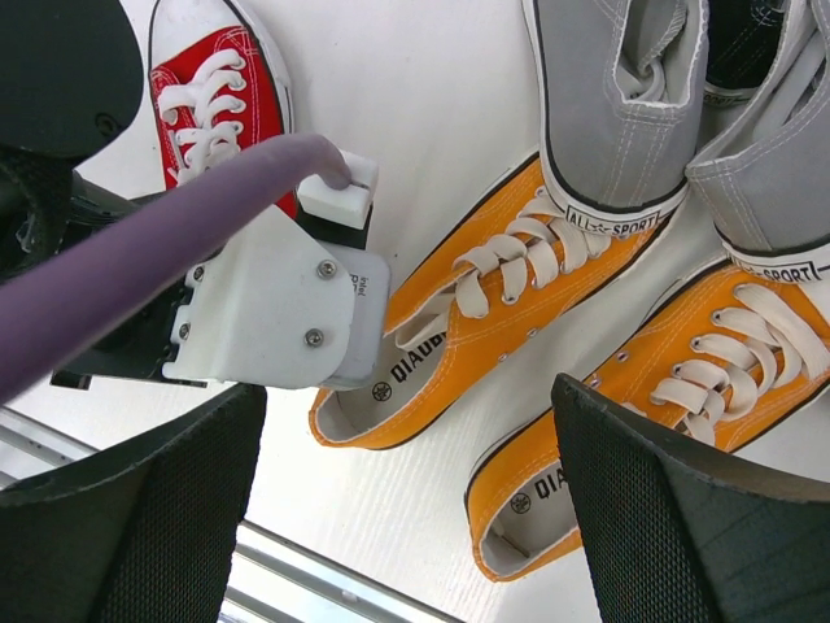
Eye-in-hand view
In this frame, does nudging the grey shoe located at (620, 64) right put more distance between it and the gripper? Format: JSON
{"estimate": true}

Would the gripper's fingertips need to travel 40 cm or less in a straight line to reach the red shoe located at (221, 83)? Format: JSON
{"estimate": true}

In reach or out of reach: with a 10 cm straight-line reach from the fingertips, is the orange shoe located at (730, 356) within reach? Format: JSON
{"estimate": false}

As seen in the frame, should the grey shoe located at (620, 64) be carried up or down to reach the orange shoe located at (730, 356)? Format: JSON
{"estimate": "down"}

